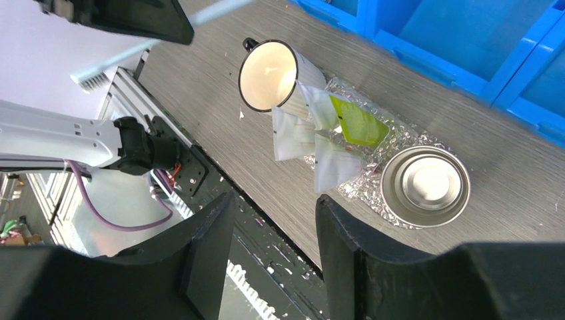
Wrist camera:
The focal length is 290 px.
Along the gripper's pointing direction, the white mug lies ahead of the fingertips by 10 inches.
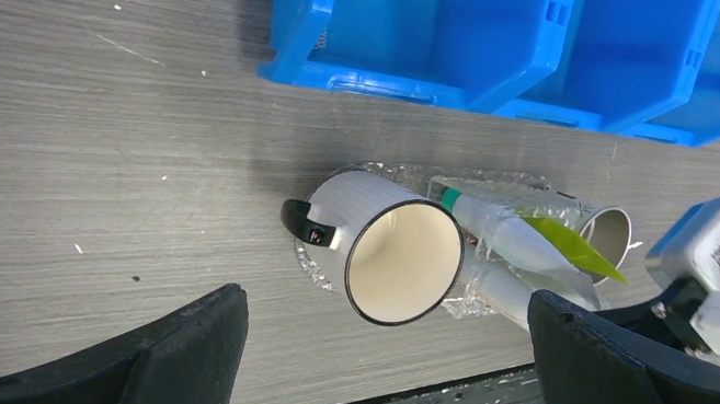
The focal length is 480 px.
Along the gripper's pointing direction, the blue bin at <444, 39> lies ahead of the fingertips by 10 inches.
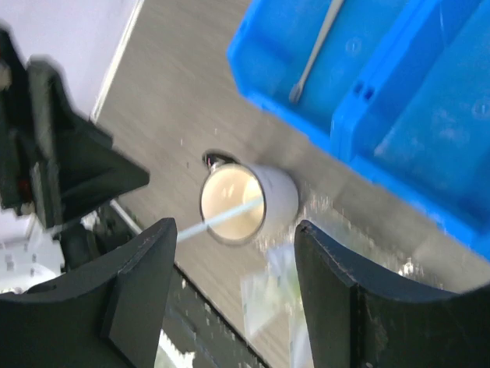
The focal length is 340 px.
Along the gripper's pointing direction, the white mug lies ahead of the fingertips by 6 inches.
